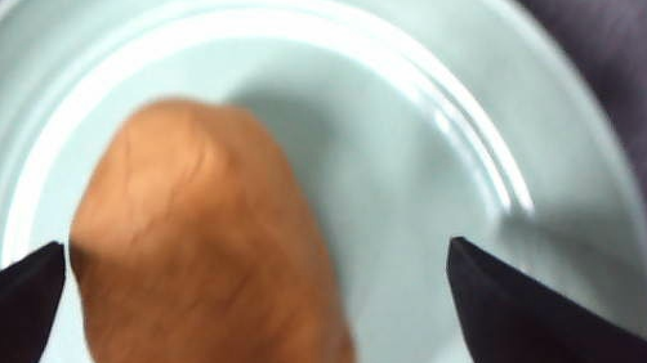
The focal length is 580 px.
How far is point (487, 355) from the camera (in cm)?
10.7
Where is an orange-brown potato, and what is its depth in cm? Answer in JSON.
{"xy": [218, 332], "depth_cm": 12.0}
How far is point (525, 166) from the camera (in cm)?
13.8
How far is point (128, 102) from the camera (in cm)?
17.6
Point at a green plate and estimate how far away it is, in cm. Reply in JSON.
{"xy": [431, 117], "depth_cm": 15.0}
